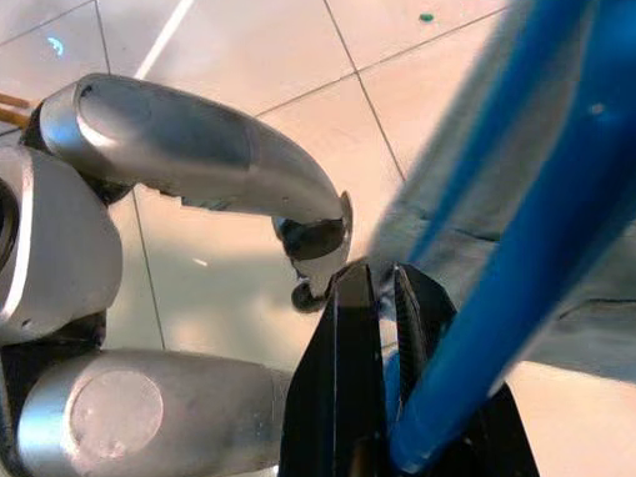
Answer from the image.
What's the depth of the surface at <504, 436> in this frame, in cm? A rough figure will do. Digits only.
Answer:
7
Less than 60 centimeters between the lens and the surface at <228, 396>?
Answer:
Yes.
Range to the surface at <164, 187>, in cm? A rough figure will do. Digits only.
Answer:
40
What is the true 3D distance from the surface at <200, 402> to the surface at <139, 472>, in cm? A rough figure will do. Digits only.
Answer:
5
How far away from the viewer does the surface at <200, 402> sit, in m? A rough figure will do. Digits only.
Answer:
0.31
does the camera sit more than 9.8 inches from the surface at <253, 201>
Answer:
Yes.
